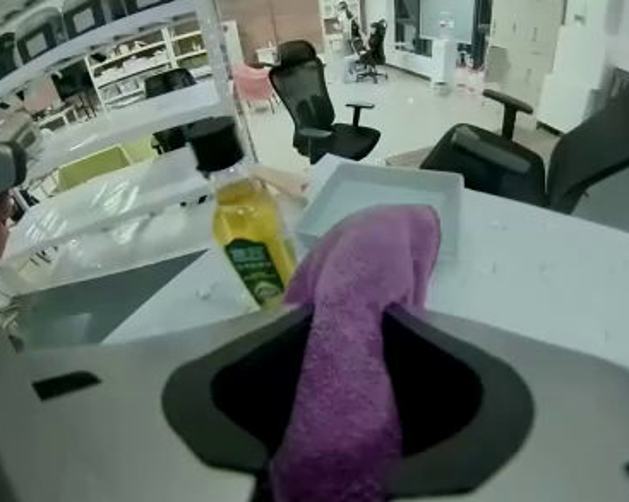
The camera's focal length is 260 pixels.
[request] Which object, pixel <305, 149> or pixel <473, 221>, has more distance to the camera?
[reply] pixel <305, 149>
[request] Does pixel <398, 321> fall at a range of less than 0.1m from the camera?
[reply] yes
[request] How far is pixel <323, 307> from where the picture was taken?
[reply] 0.103m
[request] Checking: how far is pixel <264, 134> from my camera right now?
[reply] 3.082m
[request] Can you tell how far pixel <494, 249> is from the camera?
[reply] 0.276m
